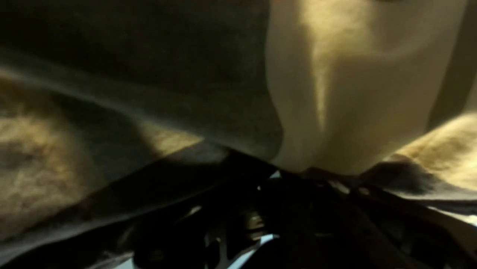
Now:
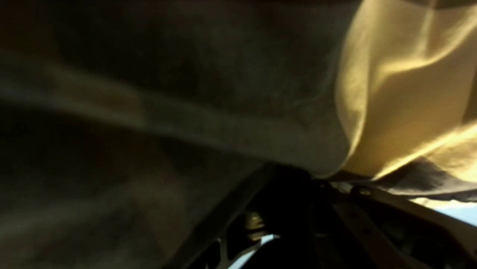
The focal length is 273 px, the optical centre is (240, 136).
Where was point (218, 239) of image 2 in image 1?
on the gripper
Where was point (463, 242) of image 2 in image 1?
on the gripper
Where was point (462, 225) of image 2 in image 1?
on the gripper
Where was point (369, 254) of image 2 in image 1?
on the gripper
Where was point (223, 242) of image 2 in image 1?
on the gripper
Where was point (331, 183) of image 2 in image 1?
on the gripper
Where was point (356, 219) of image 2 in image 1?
on the gripper
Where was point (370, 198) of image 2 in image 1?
on the gripper
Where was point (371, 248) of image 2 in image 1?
on the gripper
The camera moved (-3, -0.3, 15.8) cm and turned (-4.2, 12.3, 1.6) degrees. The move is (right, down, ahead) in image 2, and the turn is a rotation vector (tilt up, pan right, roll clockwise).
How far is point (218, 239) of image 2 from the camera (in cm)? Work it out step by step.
In image 1: it moves with the camera, so can't triangulate
Depth by eye ≈ 10.1 cm
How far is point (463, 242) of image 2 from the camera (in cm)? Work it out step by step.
In image 1: it moves with the camera, so can't triangulate
Depth by eye ≈ 9.0 cm
